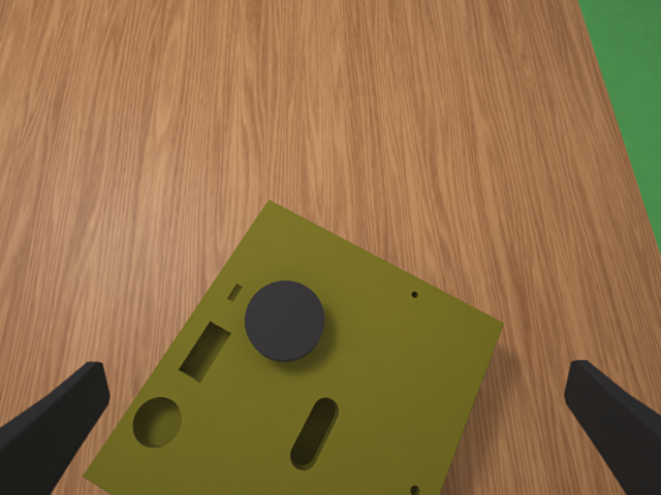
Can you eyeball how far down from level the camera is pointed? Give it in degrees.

~69°.

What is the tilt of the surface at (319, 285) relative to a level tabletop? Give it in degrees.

~0°.

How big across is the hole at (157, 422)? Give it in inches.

~1 in.

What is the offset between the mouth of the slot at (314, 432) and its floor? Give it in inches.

~1 in.

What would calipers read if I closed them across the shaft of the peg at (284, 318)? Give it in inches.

~2 in.

